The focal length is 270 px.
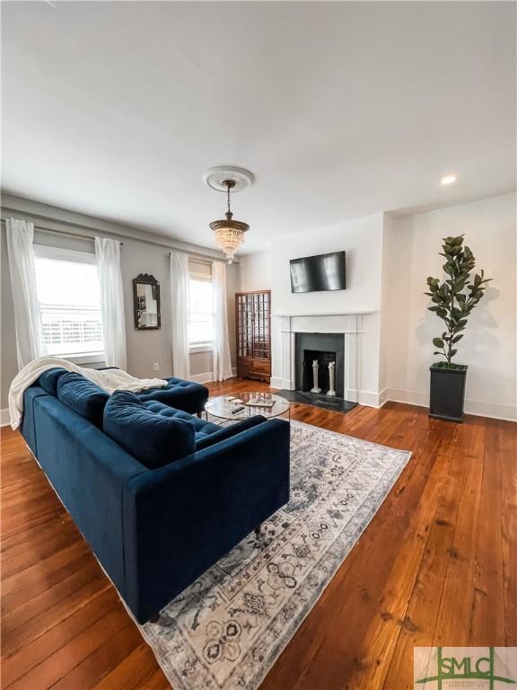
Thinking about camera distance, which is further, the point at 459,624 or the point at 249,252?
the point at 249,252

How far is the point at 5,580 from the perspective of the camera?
4.41 ft

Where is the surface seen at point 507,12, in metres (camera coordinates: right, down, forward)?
(1.13, -1.50, 1.24)

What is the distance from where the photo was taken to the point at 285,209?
344 cm

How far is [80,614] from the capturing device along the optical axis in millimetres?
1188

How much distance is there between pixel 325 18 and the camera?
1244 millimetres

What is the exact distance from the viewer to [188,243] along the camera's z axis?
4832 millimetres

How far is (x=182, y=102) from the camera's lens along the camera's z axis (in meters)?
1.73

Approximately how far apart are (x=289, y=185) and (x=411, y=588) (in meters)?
3.21

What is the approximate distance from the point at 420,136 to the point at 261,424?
2416mm

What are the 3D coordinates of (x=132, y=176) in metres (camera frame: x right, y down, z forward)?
(-1.21, -1.62, 2.63)

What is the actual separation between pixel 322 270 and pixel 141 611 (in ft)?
13.1

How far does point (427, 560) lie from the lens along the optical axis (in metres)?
1.45

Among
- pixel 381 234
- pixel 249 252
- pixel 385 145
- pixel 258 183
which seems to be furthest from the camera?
pixel 249 252

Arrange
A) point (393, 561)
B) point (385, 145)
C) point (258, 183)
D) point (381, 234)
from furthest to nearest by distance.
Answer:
point (381, 234) > point (258, 183) > point (385, 145) > point (393, 561)

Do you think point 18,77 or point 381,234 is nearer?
point 18,77

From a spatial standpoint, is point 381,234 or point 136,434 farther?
point 381,234

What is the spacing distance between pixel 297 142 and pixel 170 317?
3.37m

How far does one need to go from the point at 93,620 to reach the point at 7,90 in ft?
9.29

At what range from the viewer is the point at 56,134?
79.9 inches

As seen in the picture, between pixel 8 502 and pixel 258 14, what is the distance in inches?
126

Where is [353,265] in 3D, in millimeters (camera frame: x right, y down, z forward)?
(1350, -1133, 3896)

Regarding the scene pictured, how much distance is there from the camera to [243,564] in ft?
4.63
